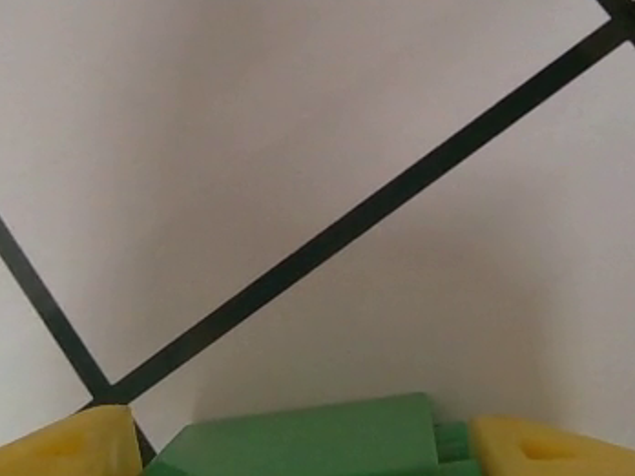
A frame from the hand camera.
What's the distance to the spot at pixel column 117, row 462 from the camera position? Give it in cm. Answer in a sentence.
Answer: The spot at pixel column 117, row 462 has a depth from the camera of 8.0 centimeters.
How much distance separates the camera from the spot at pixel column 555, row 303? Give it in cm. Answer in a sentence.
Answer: The spot at pixel column 555, row 303 is at a depth of 10.7 centimeters.
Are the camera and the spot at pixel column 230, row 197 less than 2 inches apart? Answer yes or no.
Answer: No
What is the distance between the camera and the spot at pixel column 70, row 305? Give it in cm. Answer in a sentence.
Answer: Along the camera's viewing axis, the spot at pixel column 70, row 305 is 11.8 centimeters out.
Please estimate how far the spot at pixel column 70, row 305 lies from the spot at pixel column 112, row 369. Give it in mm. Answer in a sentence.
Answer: The Euclidean distance from the spot at pixel column 70, row 305 to the spot at pixel column 112, row 369 measures 13 millimeters.
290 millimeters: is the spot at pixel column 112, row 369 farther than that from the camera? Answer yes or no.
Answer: No
